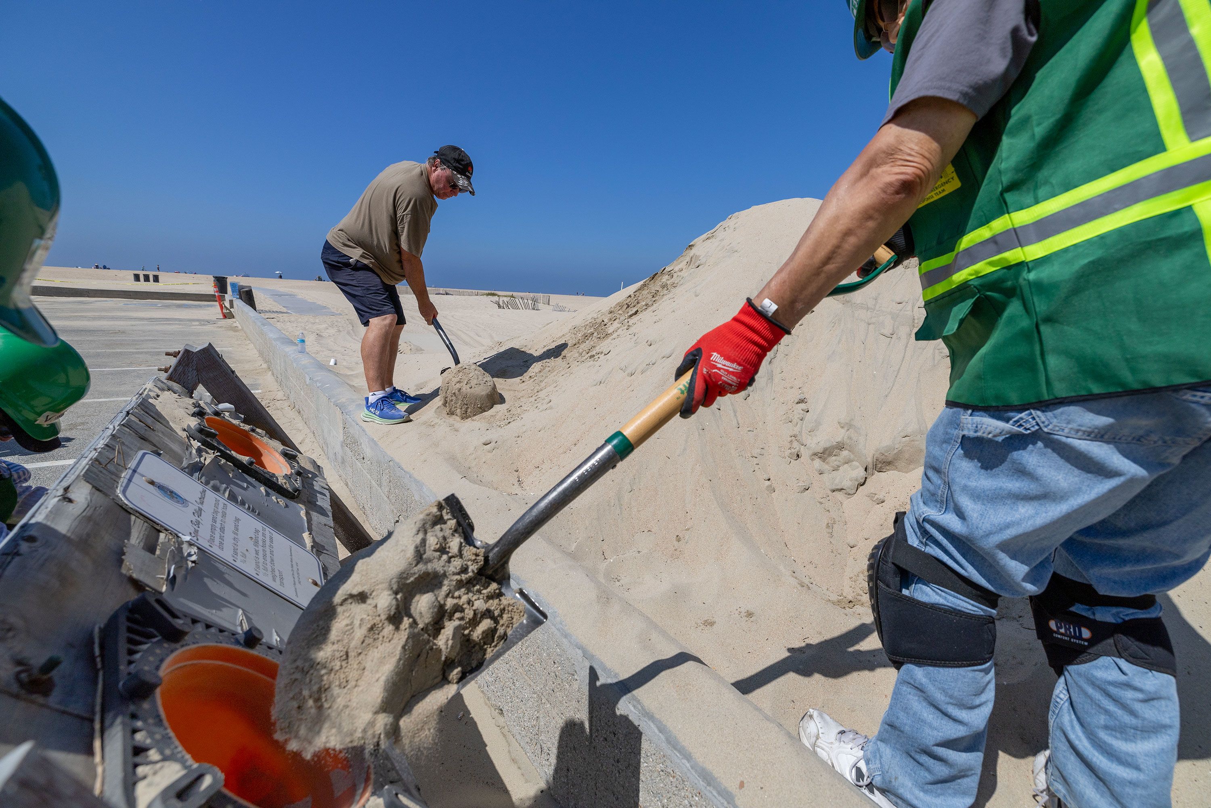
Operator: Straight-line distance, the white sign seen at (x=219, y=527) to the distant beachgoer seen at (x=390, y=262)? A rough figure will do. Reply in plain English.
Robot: The white sign seen at (x=219, y=527) and the distant beachgoer seen at (x=390, y=262) are 1.98 m apart.
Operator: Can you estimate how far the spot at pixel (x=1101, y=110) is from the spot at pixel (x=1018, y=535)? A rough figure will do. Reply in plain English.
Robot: The estimated distance from the spot at pixel (x=1101, y=110) to the spot at pixel (x=1018, y=535) is 0.57 m.
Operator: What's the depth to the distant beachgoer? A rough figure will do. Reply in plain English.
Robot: The distant beachgoer is at a depth of 3.06 m.
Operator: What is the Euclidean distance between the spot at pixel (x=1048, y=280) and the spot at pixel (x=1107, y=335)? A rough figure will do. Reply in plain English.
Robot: distance from the spot at pixel (x=1048, y=280) to the spot at pixel (x=1107, y=335) is roughly 0.10 m
